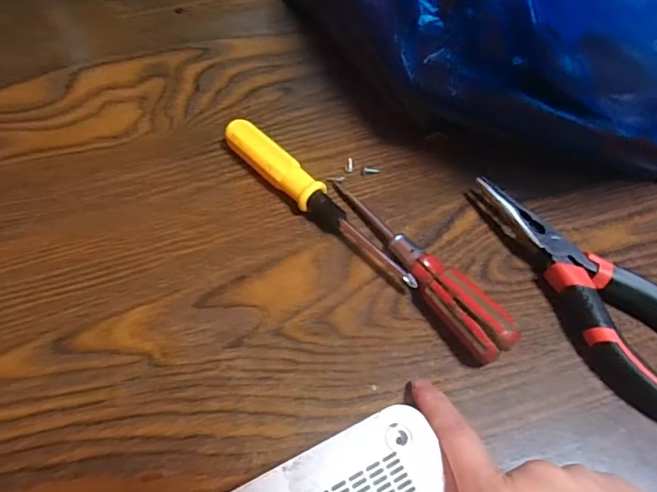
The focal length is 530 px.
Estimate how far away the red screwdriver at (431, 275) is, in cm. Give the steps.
Edges: (333, 182), (493, 361)
Actual size across the line of sight ≈ 13.2 cm
Apparent size = √((493 - 333)² + (361 - 182)²) = 240 px
Distance = focal length · actual size / apparent size = 530 · 13.2 / 240 = 29.1 cm
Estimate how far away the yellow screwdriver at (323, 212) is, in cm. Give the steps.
Edges: (229, 123), (415, 289)
Actual size across the line of sight ≈ 14.9 cm
Apparent size = √((415 - 229)² + (289 - 123)²) = 249 px
Distance = focal length · actual size / apparent size = 530 · 14.9 / 249 = 31.7 cm
